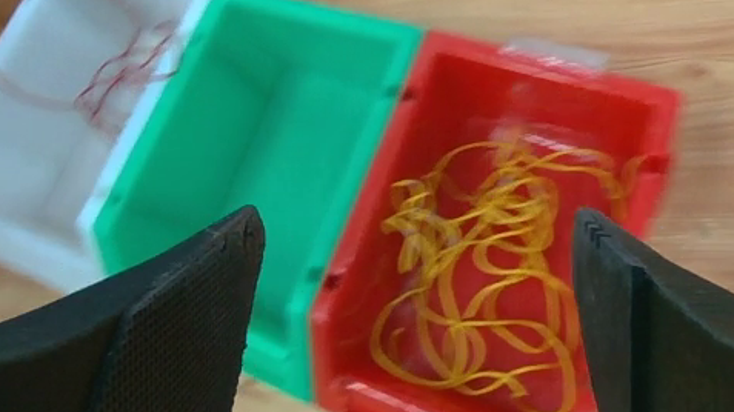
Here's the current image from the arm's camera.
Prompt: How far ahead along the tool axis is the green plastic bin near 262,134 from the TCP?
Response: Approximately 18 centimetres.

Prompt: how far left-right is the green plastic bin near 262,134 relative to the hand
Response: 10 centimetres left, more or less.

